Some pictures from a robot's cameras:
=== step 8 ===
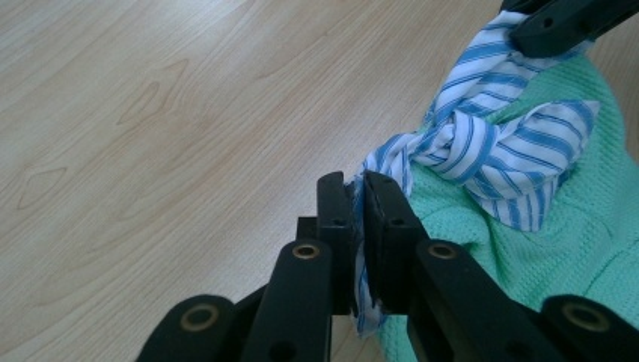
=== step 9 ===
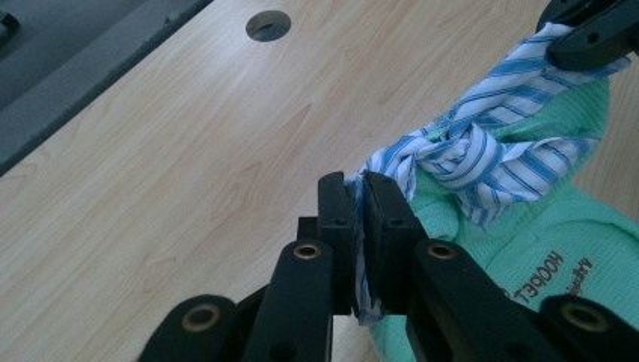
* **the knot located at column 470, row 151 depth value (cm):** 9.8
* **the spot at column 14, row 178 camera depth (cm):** 28.8
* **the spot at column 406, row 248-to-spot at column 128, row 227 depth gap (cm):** 18.5
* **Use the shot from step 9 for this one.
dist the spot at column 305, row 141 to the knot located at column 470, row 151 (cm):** 19.5
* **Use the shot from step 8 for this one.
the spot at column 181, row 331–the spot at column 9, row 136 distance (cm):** 22.4
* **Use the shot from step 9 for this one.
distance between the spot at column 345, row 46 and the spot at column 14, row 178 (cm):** 32.8
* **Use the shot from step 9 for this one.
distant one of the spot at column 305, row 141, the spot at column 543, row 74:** spot at column 305, row 141
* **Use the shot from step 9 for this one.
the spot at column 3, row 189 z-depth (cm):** 28.4
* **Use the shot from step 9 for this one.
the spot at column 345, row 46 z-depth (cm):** 32.7
